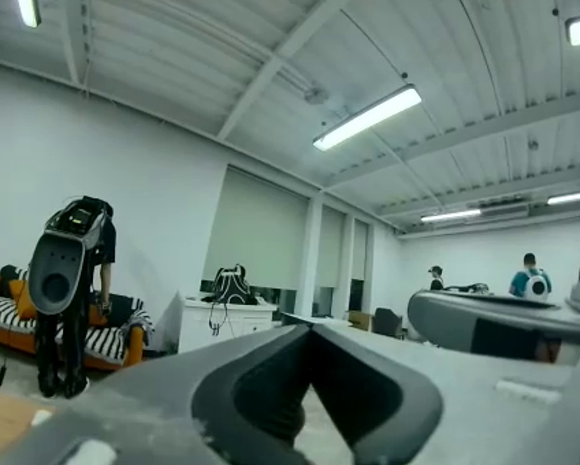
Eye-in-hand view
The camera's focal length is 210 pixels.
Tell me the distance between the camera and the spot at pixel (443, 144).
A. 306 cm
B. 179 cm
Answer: B. 179 cm
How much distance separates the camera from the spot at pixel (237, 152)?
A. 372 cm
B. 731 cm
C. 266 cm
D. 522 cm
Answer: C. 266 cm
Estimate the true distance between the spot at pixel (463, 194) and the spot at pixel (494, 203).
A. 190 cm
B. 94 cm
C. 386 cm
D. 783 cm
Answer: B. 94 cm
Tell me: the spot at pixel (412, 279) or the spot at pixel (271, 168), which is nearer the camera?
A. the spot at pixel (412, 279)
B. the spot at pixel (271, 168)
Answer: B. the spot at pixel (271, 168)
